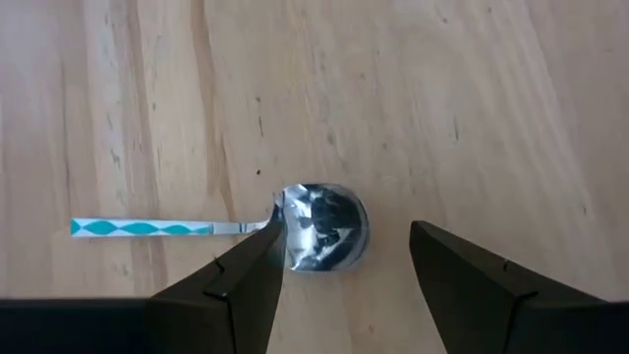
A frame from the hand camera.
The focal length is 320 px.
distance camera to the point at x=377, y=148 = 0.132 m.
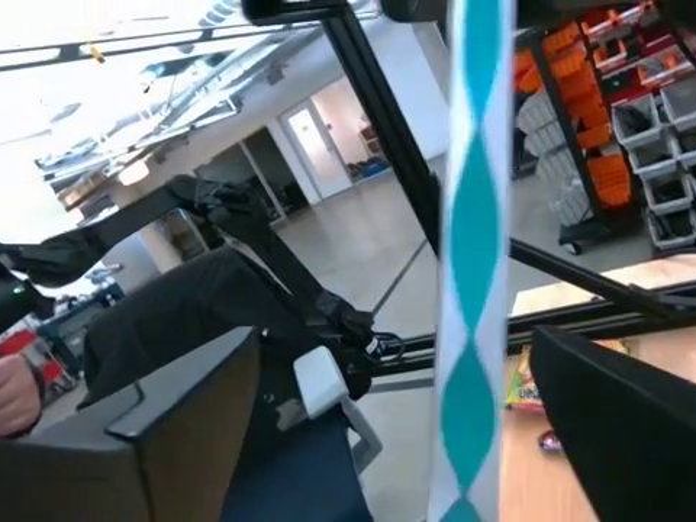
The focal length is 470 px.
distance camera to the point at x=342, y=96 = 5.307 m.
